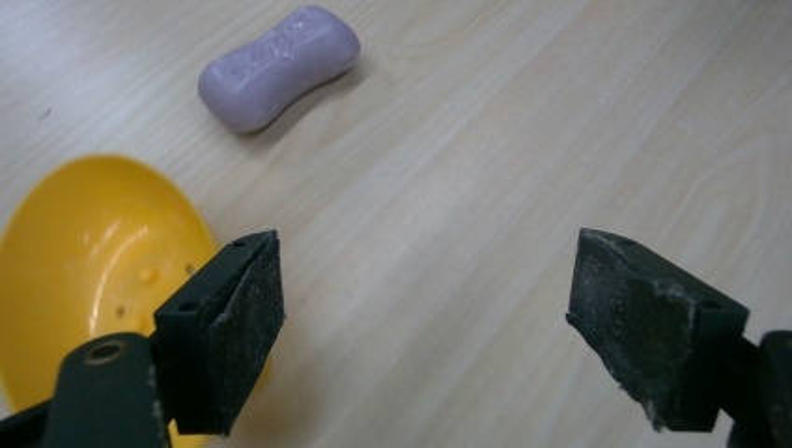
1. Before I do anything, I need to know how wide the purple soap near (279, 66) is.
about 3.8 cm
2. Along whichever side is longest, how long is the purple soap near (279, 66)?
about 8.9 cm
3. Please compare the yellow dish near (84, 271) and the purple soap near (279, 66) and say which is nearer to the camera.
the yellow dish
